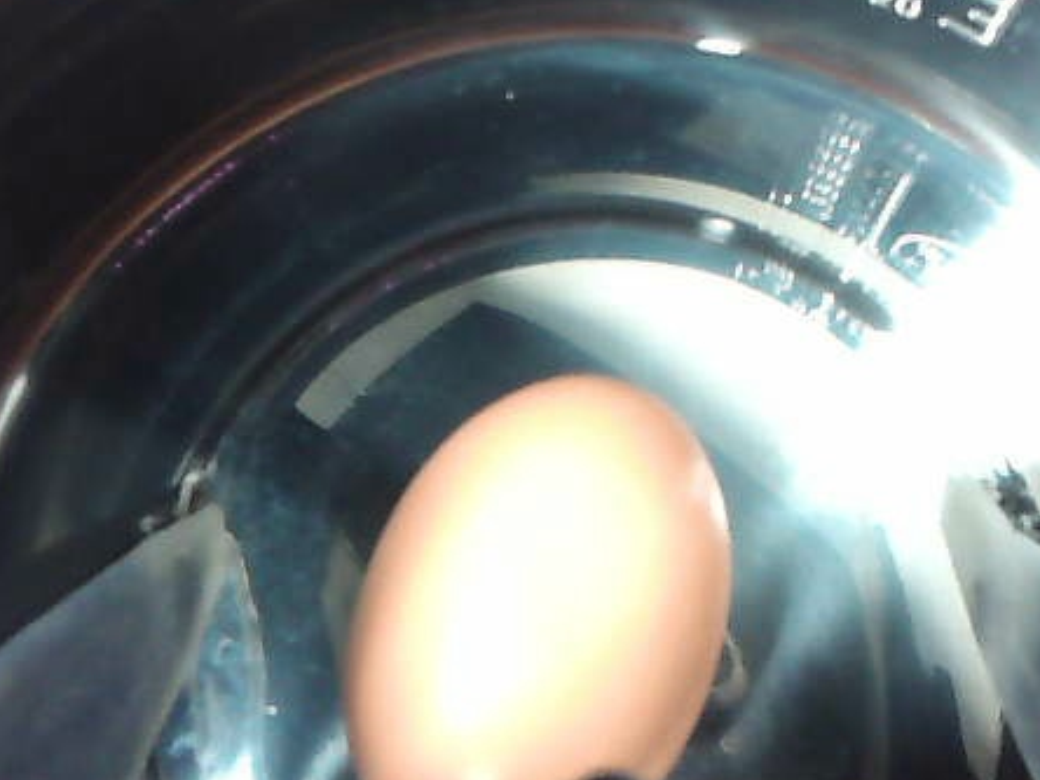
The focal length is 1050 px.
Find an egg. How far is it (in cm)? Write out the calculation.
Position in the image: (539, 612)
Opposite edges: (354, 620), (727, 620)
Span in pixels = 727 - 354 = 373 px
Actual span ≈ 4.1 cm
Depth = focal length * actual span / span in pixels = 1050 * 4.1 / 373 = 11.5 cm
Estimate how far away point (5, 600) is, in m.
0.09
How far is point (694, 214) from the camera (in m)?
0.18
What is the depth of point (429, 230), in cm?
17.7
